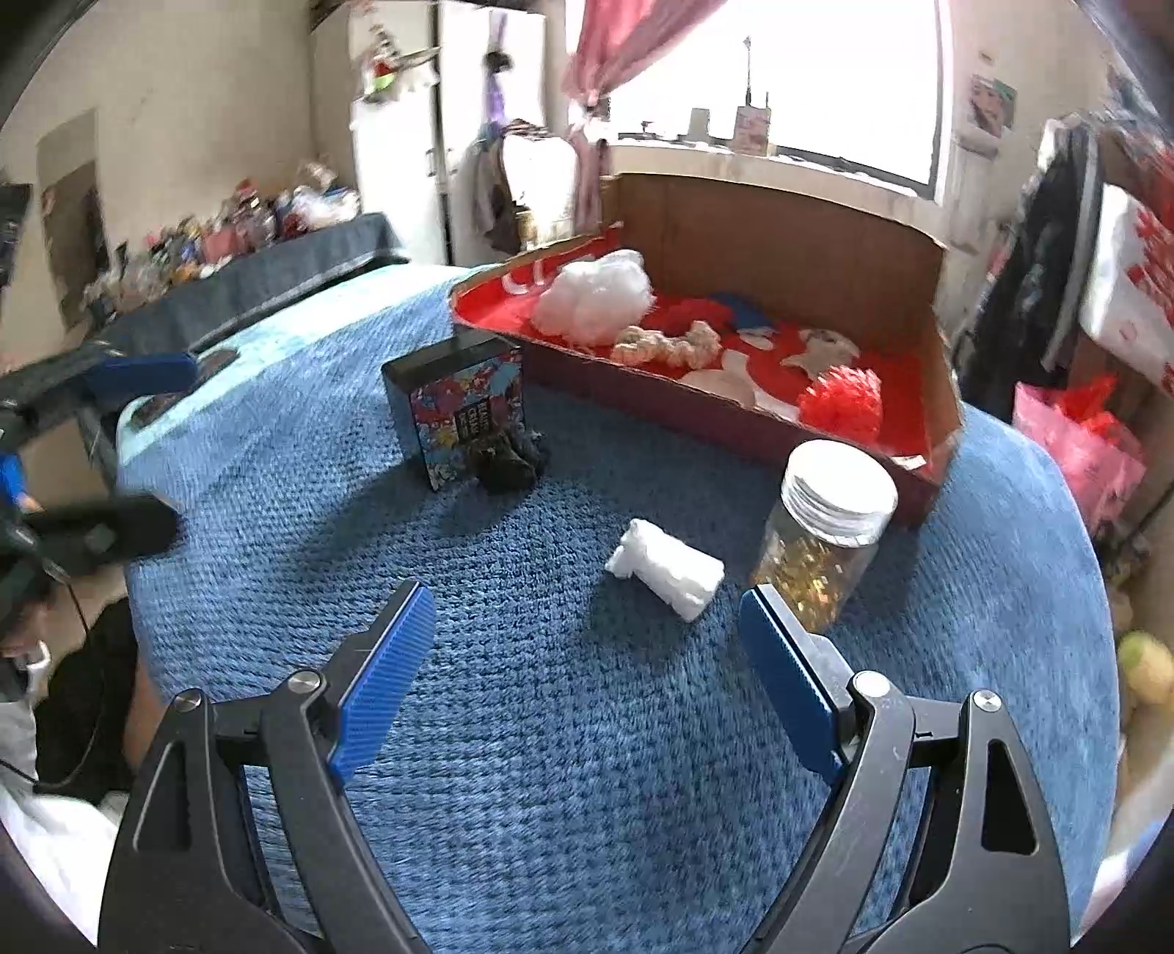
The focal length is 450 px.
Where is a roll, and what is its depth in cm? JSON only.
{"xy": [672, 577], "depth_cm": 17.9}
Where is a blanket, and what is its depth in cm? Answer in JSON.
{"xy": [558, 734], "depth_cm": 14.5}
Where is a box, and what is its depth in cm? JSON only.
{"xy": [844, 243], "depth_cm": 34.6}
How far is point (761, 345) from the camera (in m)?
0.384
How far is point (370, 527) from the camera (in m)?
0.223
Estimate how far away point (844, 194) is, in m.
1.318
